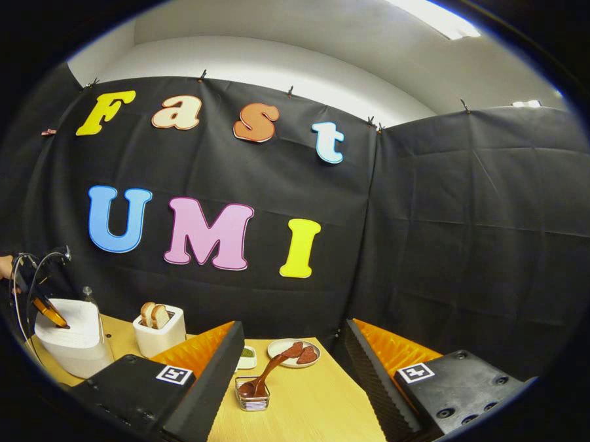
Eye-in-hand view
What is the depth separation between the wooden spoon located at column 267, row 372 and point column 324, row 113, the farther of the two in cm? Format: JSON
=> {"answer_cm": 65.8}
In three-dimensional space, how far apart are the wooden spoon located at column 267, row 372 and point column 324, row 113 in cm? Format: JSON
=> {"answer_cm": 132.2}
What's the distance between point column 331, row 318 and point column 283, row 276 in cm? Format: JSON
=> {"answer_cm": 39.0}
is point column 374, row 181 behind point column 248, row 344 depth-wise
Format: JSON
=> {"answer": true}
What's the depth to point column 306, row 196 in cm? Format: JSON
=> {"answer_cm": 96.0}
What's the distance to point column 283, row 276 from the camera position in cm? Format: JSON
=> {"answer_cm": 89.8}
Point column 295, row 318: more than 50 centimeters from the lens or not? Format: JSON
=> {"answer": true}
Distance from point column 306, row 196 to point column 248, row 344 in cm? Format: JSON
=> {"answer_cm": 76.4}
